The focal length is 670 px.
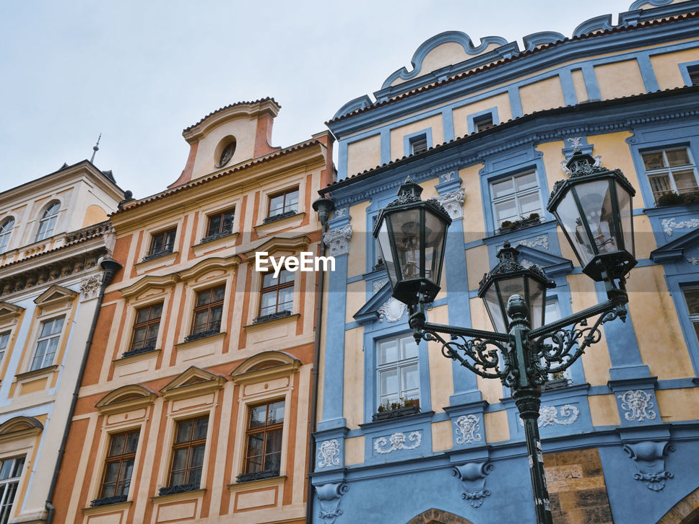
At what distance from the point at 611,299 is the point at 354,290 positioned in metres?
9.56

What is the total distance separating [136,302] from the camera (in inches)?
714

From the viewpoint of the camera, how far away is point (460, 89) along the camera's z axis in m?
16.2

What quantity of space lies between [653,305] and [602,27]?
24.6ft

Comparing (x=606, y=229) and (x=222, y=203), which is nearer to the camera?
(x=606, y=229)

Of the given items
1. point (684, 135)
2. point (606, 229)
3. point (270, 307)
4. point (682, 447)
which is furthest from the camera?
point (270, 307)

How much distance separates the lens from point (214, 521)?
13.6m

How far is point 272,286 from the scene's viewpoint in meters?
16.3

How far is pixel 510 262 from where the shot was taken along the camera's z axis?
650cm

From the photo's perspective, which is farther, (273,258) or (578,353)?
(273,258)

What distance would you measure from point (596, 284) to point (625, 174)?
94.6 inches

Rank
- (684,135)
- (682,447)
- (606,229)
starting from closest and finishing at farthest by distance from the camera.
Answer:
(606,229) < (682,447) < (684,135)

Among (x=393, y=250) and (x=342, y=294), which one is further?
(x=342, y=294)

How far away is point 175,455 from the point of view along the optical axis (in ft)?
49.6

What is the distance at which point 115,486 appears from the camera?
15449mm

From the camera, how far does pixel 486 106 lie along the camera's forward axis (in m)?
15.8

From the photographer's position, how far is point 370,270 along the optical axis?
14.8 m

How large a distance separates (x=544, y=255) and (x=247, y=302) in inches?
283

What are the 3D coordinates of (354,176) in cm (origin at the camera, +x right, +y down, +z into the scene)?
(13, -203, 1600)

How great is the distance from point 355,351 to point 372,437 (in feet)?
6.40

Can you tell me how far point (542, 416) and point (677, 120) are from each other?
6.74 meters

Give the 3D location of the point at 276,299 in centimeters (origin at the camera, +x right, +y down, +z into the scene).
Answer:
(-173, 88, 1604)

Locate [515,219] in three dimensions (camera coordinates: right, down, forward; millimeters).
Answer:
(3403, -863, 13673)
